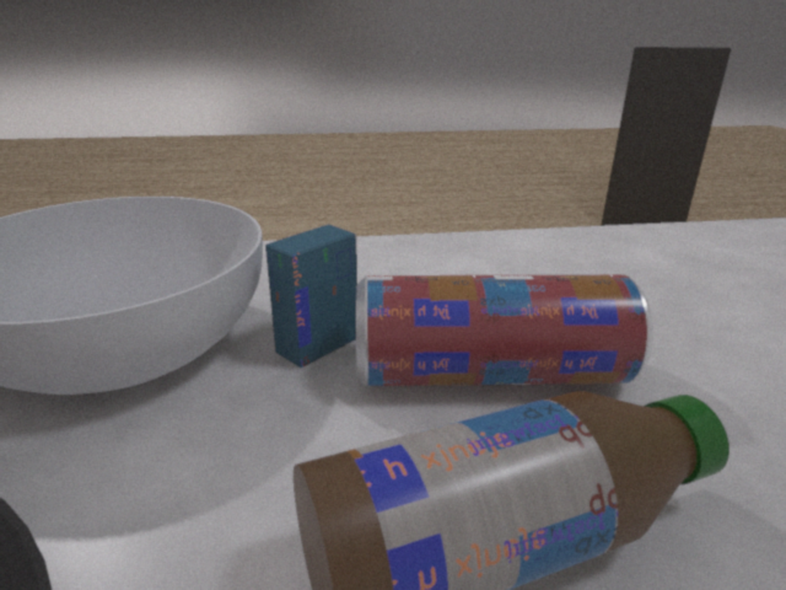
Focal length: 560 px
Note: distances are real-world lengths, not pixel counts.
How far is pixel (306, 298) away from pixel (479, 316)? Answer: Approx. 8.5 centimetres.
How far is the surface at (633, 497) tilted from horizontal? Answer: Approx. 66°.
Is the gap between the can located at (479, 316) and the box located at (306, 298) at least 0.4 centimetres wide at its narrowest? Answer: Yes.
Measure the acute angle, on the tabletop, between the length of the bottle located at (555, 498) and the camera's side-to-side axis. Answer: Approx. 22°.
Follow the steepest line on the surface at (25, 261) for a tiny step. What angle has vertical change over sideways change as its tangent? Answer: Approx. 66°.
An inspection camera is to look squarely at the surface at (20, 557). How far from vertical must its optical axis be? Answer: Approx. 42°.
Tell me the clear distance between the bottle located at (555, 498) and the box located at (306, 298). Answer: Approx. 10.4 centimetres.
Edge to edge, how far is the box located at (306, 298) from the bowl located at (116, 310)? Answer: Approx. 0.6 centimetres.
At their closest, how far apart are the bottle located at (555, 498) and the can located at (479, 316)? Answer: Approx. 3.6 centimetres.
